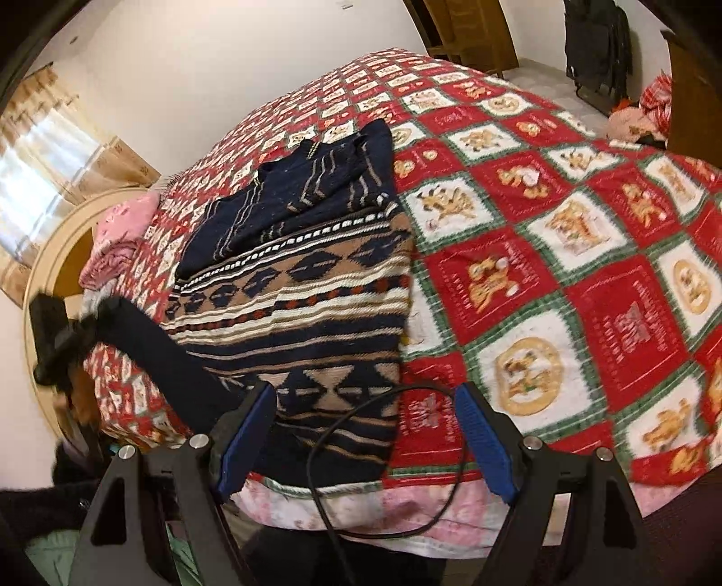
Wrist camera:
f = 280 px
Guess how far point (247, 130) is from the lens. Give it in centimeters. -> The camera is 100 centimeters from point (247, 130).
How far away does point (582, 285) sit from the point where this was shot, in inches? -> Estimated at 6 inches.
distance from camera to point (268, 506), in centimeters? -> About 18 centimeters.
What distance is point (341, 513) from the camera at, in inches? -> 6 inches from the camera.
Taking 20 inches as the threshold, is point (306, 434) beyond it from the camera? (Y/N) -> N
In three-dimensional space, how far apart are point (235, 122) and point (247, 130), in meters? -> Just about 1.04 meters.
